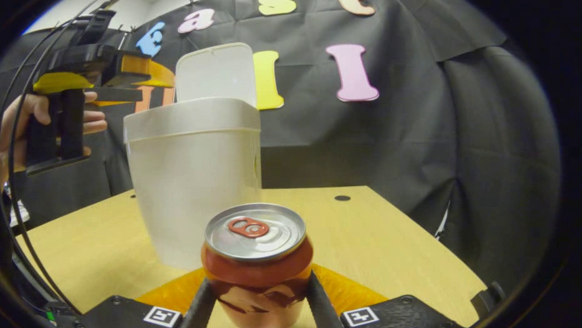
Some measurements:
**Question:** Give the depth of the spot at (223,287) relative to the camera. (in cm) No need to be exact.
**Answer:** 8 cm

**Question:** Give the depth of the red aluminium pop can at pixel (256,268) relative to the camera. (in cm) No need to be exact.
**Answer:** 9 cm

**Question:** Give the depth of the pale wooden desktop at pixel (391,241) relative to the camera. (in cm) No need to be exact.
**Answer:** 37 cm

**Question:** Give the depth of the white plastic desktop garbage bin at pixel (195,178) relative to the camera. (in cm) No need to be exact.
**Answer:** 24 cm

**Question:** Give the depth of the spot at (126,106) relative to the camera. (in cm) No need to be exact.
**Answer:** 77 cm

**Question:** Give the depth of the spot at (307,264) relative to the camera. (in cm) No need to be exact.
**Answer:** 10 cm

